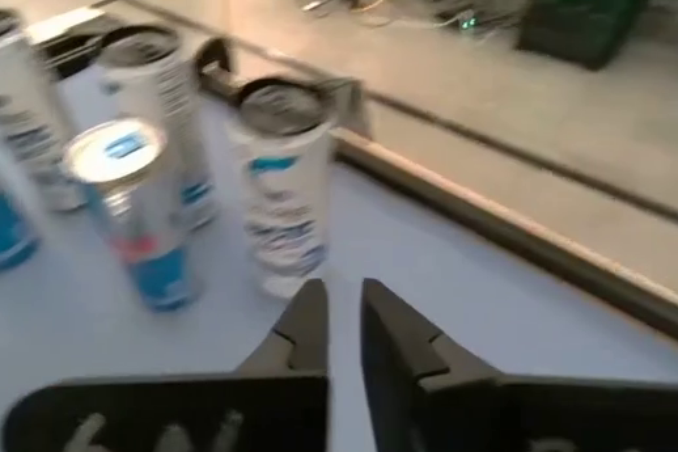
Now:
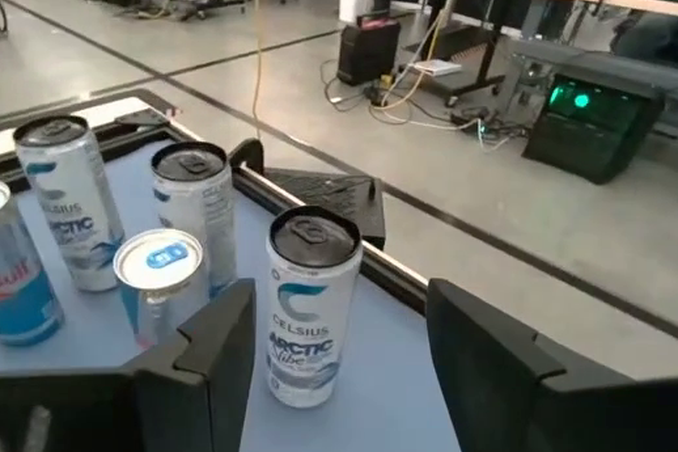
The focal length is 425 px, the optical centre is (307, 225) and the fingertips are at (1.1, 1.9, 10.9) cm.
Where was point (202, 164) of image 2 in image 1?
[150, 47]
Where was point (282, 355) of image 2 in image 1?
[262, 244]
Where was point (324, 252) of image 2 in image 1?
[289, 120]
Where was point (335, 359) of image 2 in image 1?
[320, 243]
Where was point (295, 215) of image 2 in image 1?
[257, 88]
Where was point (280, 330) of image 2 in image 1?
[256, 217]
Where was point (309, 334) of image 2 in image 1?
[288, 215]
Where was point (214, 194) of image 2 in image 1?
[168, 79]
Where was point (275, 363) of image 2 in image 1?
[258, 256]
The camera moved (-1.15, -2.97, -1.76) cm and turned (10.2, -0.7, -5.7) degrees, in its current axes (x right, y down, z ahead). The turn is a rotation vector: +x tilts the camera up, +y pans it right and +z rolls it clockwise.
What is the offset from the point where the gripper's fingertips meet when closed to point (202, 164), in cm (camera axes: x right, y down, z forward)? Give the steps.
In image 1: (150, 47)
Lens distortion: small
Corrected for the turn = (150, 47) rotated by (-10.2, 0.7, 5.7) degrees = (178, 118)
Parallax in y = 118 - 164 = -46 px
Pixels from centre = 118 - 225 = -107 px
Depth = (focal length * move down - pixels from centre * move ahead) / parallax = (425 * (-2.97) - (-107) * (-1.76)) / (-46) = (-1262.25 - 188.32) / (-46) = -1450.57 / (-46) = 31.5 cm
Right of the camera = (x - centre x) * depth / focal length = (202 - 307) * 31.5 / 425 = -7.8 cm
Down from the camera = (y - centre y) * depth / focal length = (164 - 225) * 31.5 / 425 = -4.5 cm
Offset = (right, down, depth) - fingertips = (-7.8, -4.5, 31.5) - (1.1, 1.9, 10.9) = (-8.9, -6.4, 20.6) cm
Is that point where the fingertips would close? no
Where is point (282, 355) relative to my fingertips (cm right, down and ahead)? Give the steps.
In image 1: (262, 244)
Lens distortion: small
Corrected for the turn = (262, 244) rotated by (-10.2, 0.7, 5.7) degrees = (261, 317)
Parallax in y = 317 - 355 = -38 px
Pixels from centre = 317 - 225 = 92 px
Depth = (focal length * move down - pixels from centre * move ahead) / parallax = (425 * (-2.97) - 92 * (-1.76)) / (-38) = (-1262.25 - (-161.92)) / (-38) = -1100.33 / (-38) = 29.0 cm
Right of the camera = (x - centre x) * depth / focal length = (282 - 307) * 29.0 / 425 = -1.7 cm
Down from the camera = (y - centre y) * depth / focal length = (355 - 225) * 29.0 / 425 = 8.9 cm
Offset = (right, down, depth) - fingertips = (-1.7, 8.9, 29.0) - (1.1, 1.9, 10.9) = (-2.8, 7.0, 18.1) cm
Is that point where the fingertips would close? no
